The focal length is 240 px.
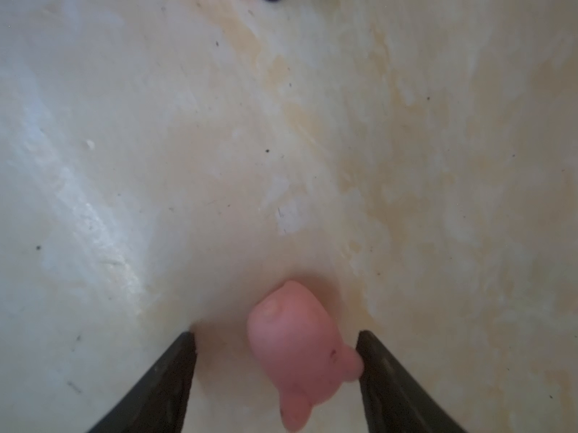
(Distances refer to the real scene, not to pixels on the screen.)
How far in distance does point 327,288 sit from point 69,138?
0.353 ft

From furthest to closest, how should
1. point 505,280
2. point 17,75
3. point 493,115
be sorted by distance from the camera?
point 505,280, point 493,115, point 17,75

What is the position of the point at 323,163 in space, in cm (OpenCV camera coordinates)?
(1.3, -2.0, 9.6)

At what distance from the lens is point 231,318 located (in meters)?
0.101

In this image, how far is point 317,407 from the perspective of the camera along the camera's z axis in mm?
125

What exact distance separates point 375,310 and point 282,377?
0.057 metres

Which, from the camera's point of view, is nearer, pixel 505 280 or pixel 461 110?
pixel 461 110

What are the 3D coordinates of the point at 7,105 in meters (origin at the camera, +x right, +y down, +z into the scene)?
(-0.083, -0.031, 0.065)

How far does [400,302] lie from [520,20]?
12.7cm

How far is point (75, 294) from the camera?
0.082m

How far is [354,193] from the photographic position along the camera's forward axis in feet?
0.338

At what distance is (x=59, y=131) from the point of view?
70 mm

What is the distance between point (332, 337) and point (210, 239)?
0.181 ft

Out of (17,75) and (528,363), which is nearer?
(17,75)

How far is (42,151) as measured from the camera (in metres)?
0.070

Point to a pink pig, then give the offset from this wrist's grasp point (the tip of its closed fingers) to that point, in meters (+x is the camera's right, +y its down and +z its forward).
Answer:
(294, 348), offset (0.008, -0.005, -0.012)

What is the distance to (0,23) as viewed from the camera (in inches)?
2.40

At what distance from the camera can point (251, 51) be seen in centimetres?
8.0
